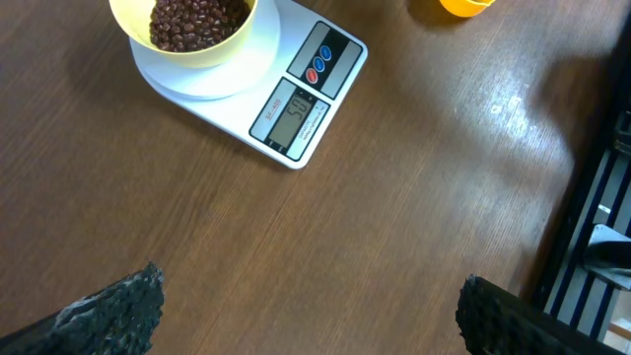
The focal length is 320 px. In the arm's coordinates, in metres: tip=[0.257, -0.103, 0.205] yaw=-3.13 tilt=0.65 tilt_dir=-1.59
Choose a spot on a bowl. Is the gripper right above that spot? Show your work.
Bowl: at (132, 26)
Where the gripper would land: (310, 256)
Error right in the picture ≈ -0.148 m
Error up in the picture ≈ 0.187 m
Picture right, in the arm's axes = (cos(yaw), sin(yaw)) = (cos(-3.13), sin(-3.13)) = (-1.000, -0.012)
Picture up, in the arm's axes = (-sin(yaw), cos(yaw)) = (0.012, -1.000)
Move = error right × picture right + error up × picture up = -0.148 × (-1.000, -0.012) + 0.187 × (0.012, -1.000) = (0.150, -0.185) m
Target = tip + move = (0.257, -0.103) + (0.150, -0.185) = (0.407, -0.288) m
Distance to move = √(0.150² + (-0.185)²) = 0.238 m
Lined up (within 0.02 m)? 0.238 ≥ 0.02, so no
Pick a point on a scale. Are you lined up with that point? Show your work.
Scale: at (270, 95)
Where the gripper would land: (310, 256)
Error right in the picture ≈ -0.039 m
Error up in the picture ≈ 0.152 m
Picture right, in the arm's axes = (cos(yaw), sin(yaw)) = (cos(-3.13), sin(-3.13)) = (-1.000, -0.012)
Picture up, in the arm's axes = (-sin(yaw), cos(yaw)) = (0.012, -1.000)
Move = error right × picture right + error up × picture up = -0.039 × (-1.000, -0.012) + 0.152 × (0.012, -1.000) = (0.041, -0.152) m
Target = tip + move = (0.257, -0.103) + (0.041, -0.152) = (0.298, -0.255) m
Distance to move = √(0.041² + (-0.152)²) = 0.157 m
Lined up (within 0.02 m)? 0.157 ≥ 0.02, so no
